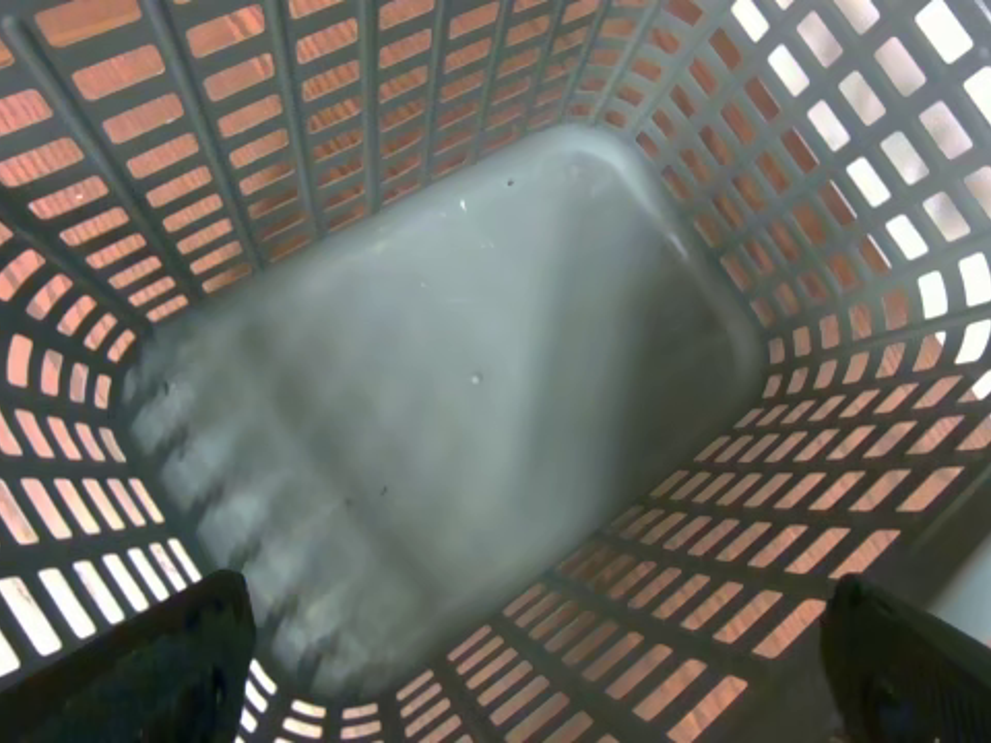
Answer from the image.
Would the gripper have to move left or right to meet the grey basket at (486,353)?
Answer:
Left
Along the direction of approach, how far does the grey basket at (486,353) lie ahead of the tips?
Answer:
Around 0.266 metres
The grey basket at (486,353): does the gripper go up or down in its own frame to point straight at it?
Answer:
Down
